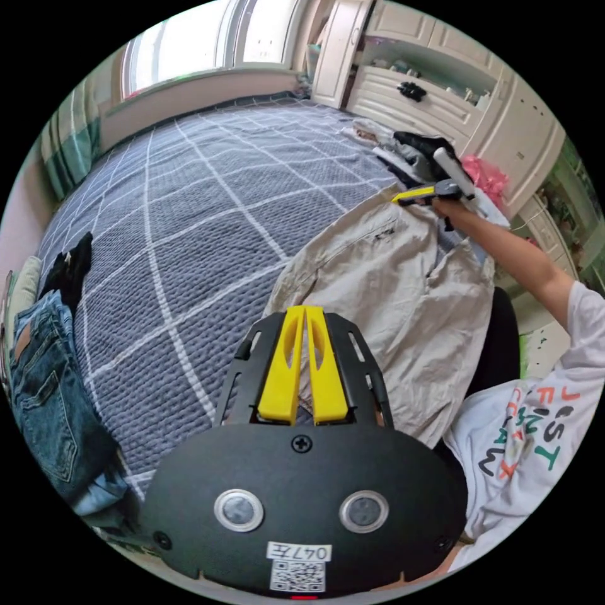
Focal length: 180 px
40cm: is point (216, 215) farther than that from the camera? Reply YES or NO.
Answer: NO
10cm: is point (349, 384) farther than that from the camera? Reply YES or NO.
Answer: NO
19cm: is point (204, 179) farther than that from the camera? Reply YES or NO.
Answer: YES
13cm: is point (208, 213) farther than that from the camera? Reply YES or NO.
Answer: YES
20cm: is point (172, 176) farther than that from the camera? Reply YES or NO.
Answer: YES
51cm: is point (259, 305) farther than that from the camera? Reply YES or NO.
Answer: NO
